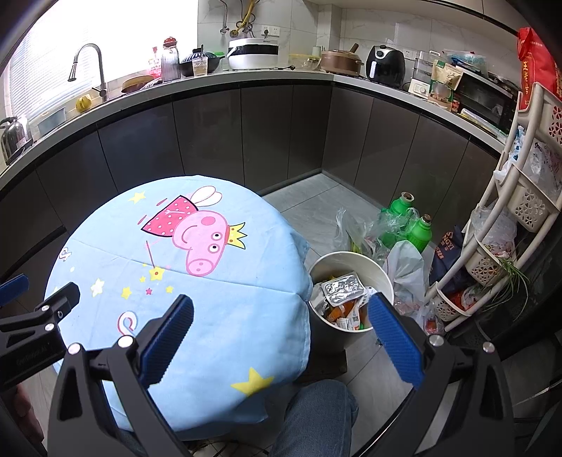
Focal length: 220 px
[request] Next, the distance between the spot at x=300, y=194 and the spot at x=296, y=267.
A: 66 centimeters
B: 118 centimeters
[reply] B
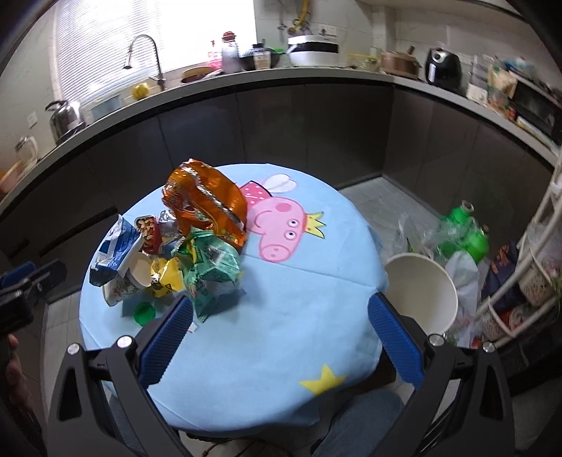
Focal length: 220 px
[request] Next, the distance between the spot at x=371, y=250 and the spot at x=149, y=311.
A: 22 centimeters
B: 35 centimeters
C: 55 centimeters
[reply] B
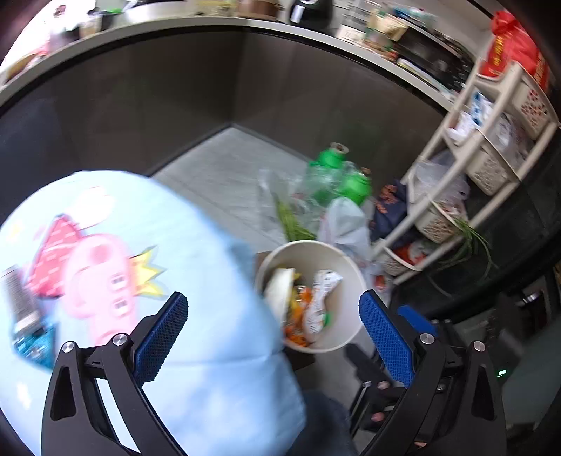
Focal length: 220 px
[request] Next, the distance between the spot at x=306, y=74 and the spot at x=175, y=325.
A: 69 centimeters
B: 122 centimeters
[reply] B
